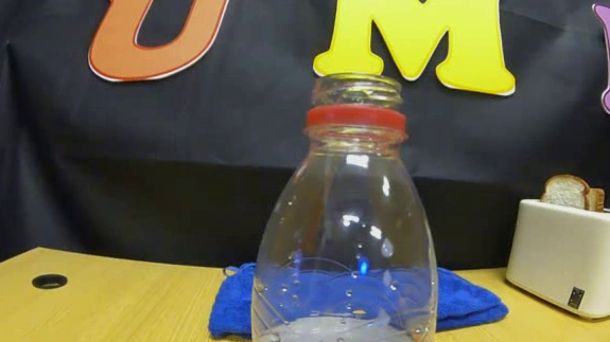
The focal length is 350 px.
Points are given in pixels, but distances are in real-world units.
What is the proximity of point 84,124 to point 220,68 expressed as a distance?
0.819 feet

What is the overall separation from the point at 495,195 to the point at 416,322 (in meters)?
0.475

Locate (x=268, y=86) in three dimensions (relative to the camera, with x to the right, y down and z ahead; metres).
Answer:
(-0.055, -0.144, 0.487)

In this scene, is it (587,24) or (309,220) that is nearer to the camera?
(309,220)

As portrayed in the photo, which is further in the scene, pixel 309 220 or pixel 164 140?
pixel 164 140

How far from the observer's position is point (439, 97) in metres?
0.476

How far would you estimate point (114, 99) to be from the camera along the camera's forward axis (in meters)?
0.478

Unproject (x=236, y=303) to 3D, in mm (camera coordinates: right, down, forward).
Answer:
(-76, 157, 325)

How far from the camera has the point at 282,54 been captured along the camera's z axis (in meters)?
0.493

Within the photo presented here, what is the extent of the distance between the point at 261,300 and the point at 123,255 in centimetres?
49.3

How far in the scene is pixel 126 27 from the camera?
49.7cm

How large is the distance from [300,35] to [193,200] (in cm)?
33.1

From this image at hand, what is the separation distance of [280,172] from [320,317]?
39.8 cm

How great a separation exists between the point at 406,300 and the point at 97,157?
21.15 inches

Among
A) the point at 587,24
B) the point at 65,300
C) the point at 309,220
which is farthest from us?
the point at 587,24

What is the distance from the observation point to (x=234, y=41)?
0.499 meters

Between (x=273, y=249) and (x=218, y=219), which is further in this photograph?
(x=218, y=219)

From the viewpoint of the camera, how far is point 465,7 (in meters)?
0.478

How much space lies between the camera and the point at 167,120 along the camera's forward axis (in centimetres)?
48.0

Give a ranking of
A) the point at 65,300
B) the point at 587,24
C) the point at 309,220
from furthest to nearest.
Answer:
the point at 587,24 > the point at 65,300 > the point at 309,220

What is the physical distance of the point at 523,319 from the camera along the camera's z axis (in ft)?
0.976

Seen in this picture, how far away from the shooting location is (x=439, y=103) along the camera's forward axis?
476 millimetres

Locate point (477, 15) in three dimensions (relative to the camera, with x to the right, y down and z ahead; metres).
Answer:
(0.289, -0.323, 0.476)
